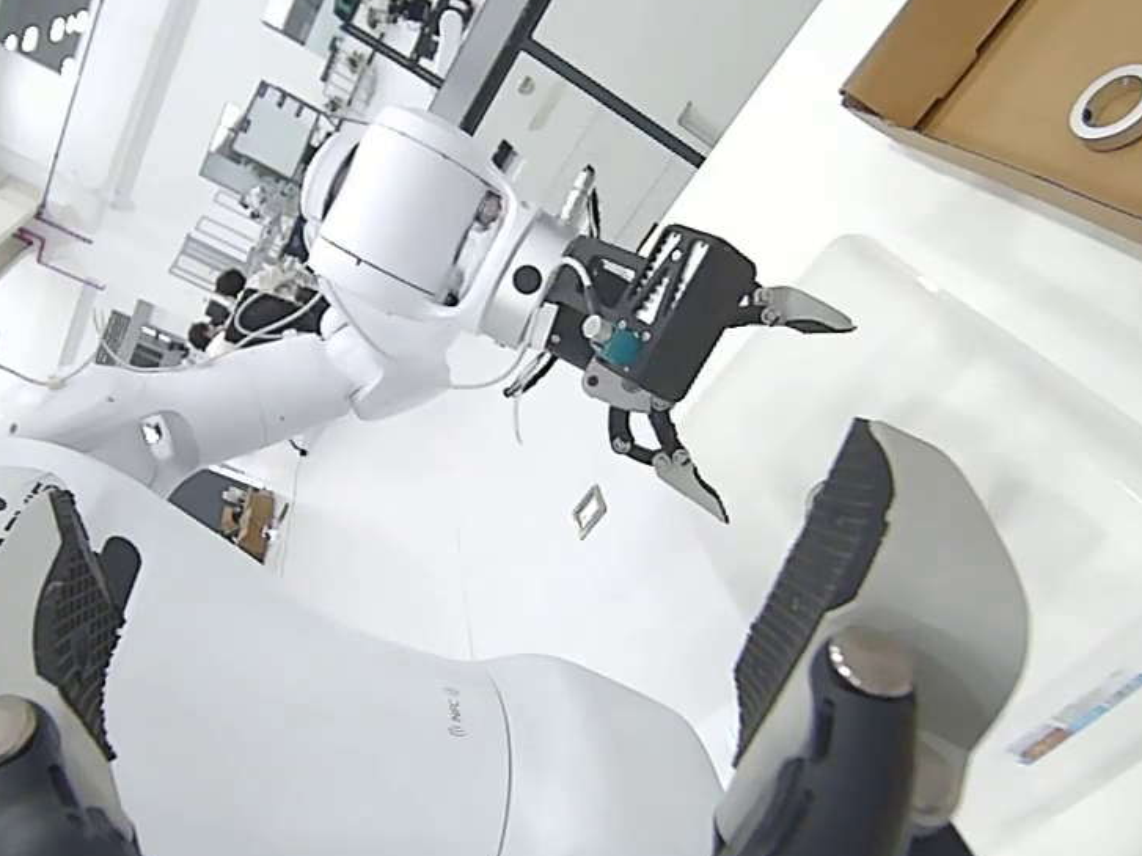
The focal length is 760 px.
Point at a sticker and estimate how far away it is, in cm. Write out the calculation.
Position in the image: (1094, 704)
Endpoints: (1017, 758), (1141, 672)
Size in the image = √((1141 − 1017)² + (758 − 672)²) = 151 px
Actual size ≈ 6.9 cm
Distance = focal length × actual size / size in the image = 760 × 6.9 / 151 = 34.7 cm
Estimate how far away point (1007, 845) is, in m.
0.343
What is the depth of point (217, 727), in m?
0.396
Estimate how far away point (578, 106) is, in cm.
94.7
